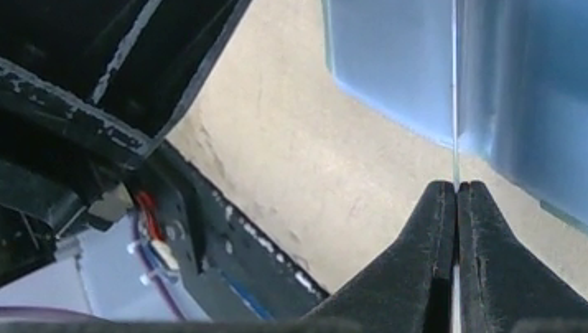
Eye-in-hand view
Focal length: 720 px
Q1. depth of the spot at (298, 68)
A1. 29.6 cm

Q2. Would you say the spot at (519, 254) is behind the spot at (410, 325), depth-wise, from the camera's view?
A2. yes

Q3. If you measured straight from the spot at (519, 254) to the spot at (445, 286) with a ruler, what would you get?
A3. 1.5 cm

